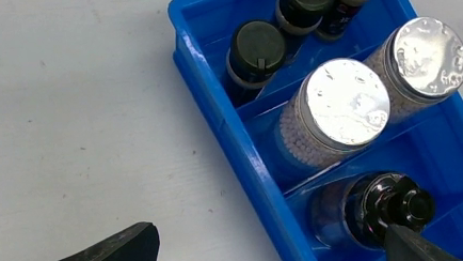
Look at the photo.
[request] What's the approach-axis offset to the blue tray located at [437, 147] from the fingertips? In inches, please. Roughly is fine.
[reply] 8 in
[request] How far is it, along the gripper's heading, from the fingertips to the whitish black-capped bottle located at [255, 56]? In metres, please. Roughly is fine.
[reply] 0.17 m
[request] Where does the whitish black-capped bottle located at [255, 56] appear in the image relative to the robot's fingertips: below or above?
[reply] above
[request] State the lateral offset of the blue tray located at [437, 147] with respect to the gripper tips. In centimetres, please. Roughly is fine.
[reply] 15 cm right
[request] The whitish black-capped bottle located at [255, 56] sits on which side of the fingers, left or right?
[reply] left
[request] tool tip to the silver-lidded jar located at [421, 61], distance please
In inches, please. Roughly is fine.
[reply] 7 in
